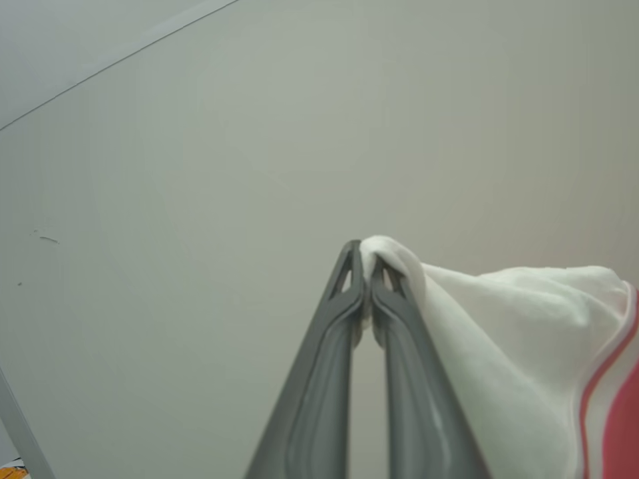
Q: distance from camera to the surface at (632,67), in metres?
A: 0.316 metres
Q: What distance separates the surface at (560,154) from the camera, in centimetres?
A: 33.7 centimetres
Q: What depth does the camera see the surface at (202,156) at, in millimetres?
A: 414 millimetres
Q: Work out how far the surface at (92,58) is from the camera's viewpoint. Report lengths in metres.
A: 0.443 metres
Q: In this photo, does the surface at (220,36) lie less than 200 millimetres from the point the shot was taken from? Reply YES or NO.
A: NO
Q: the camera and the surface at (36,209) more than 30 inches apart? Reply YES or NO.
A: NO
